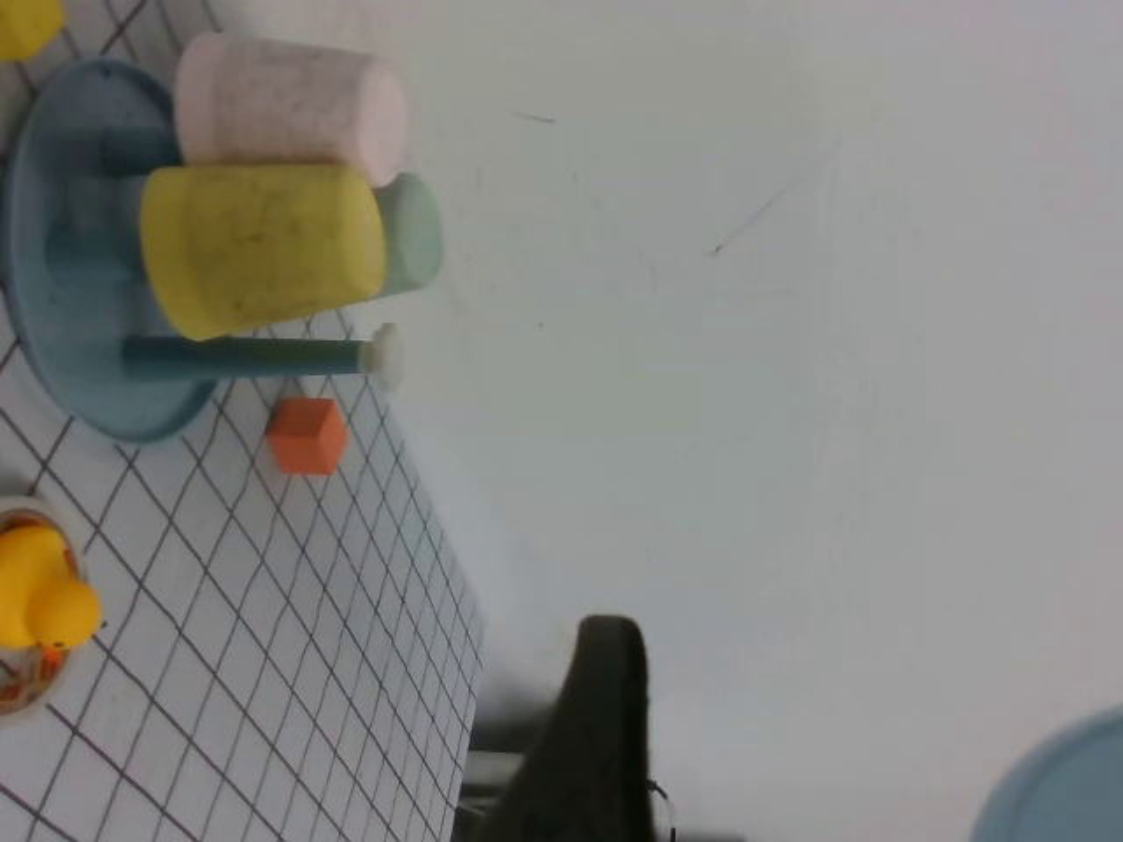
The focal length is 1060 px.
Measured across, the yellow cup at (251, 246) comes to 7.3 centimeters.
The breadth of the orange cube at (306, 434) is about 5.3 centimeters.
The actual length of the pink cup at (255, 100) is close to 11.2 centimeters.
